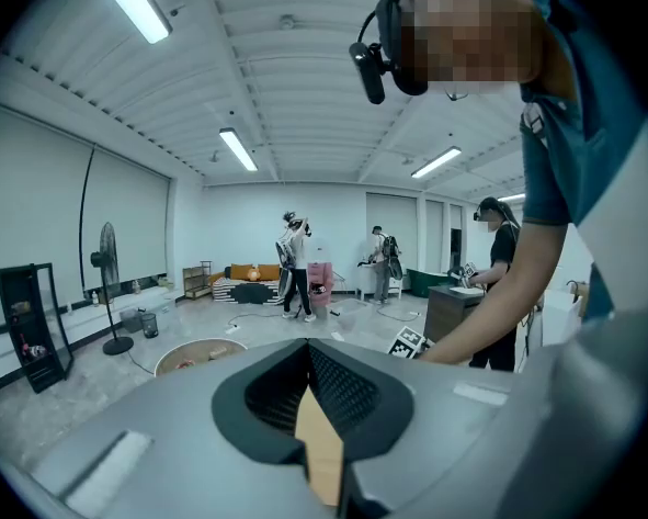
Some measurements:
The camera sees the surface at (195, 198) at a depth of 312 centimetres.
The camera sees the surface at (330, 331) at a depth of 218 centimetres.
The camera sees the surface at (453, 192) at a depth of 423 centimetres.
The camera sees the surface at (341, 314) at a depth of 219 centimetres.
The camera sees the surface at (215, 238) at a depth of 357 centimetres.
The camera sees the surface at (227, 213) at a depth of 358 centimetres.
